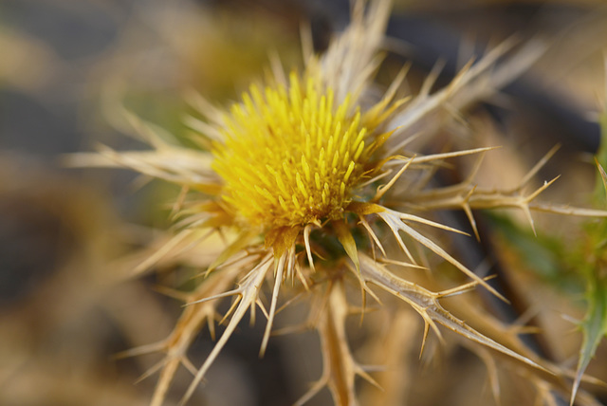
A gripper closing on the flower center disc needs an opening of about 1.9 cm.
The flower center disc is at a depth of 8.7 cm.
